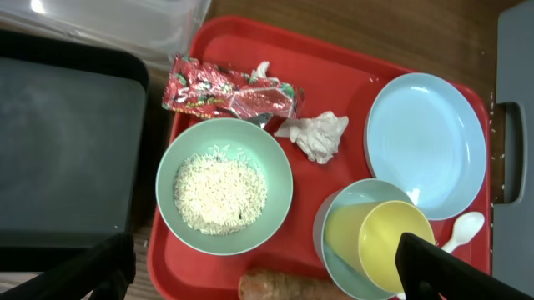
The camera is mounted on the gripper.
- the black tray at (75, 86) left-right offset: Left: 18.3 centimeters.
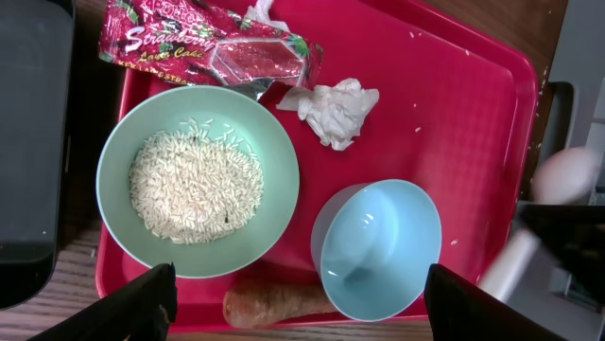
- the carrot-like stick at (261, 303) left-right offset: Left: 3.0 centimeters.
